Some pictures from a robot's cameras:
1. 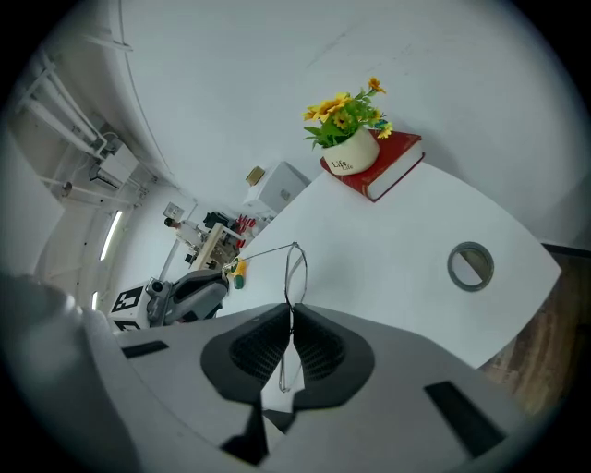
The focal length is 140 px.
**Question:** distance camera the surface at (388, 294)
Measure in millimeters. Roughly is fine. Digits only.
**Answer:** 179

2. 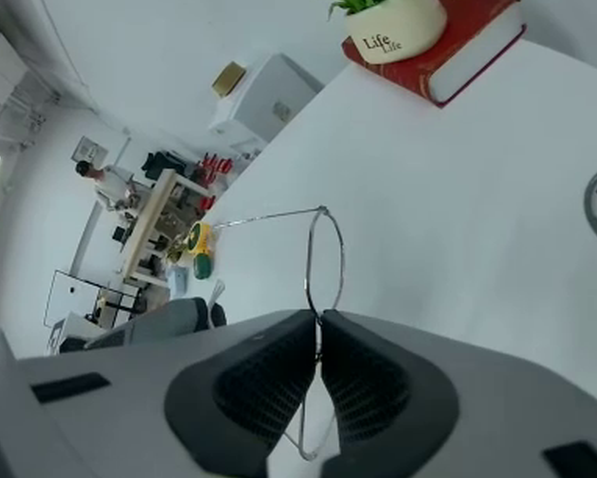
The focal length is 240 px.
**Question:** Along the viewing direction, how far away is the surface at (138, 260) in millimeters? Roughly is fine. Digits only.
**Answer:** 2020

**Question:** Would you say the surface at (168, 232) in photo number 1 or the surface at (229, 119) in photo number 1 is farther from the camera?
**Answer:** surface at (168, 232) in photo number 1

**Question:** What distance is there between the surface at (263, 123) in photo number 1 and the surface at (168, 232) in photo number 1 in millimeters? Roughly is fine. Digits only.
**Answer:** 5042

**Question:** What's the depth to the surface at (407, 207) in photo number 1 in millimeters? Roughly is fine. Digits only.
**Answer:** 214

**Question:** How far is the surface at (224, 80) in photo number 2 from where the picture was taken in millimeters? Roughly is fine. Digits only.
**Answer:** 646

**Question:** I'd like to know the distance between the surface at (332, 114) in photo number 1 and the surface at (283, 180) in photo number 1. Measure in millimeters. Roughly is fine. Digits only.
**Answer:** 600

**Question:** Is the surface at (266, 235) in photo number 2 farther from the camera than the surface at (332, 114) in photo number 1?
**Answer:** Yes

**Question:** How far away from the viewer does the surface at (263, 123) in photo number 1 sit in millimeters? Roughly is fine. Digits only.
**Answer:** 572

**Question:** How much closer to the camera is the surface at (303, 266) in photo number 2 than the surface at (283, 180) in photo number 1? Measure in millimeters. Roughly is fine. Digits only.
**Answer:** 474

